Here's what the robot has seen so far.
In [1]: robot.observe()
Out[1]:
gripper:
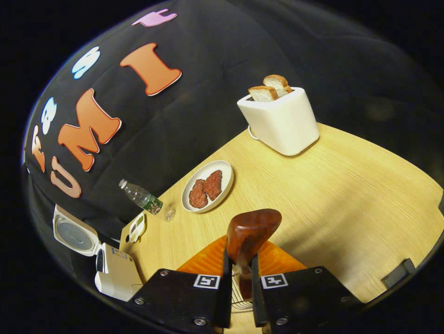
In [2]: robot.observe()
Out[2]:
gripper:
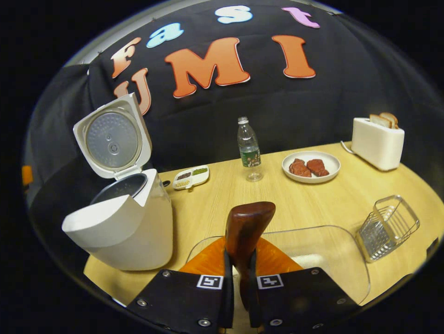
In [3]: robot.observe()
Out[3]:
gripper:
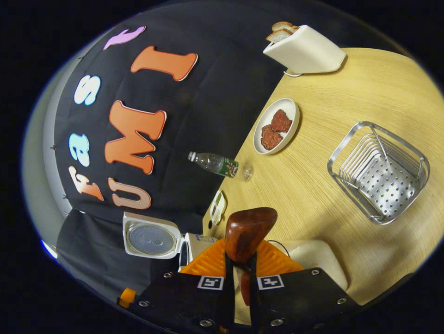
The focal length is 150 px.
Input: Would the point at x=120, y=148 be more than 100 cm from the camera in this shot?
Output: no
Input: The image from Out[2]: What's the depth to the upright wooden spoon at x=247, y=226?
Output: 7.9 cm
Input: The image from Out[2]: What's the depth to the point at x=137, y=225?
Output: 20.5 cm
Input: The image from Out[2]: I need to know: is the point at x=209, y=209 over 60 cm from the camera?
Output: no
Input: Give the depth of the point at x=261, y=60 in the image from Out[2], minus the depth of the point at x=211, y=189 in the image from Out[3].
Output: -36.8 cm
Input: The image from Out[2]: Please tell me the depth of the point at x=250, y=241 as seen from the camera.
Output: 8.4 cm
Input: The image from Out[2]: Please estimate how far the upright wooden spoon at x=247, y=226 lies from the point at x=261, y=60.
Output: 71.7 cm
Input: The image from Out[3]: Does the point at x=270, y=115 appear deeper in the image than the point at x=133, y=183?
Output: no
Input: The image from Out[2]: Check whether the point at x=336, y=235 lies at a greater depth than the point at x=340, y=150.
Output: no
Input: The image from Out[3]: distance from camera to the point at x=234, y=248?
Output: 8.7 cm
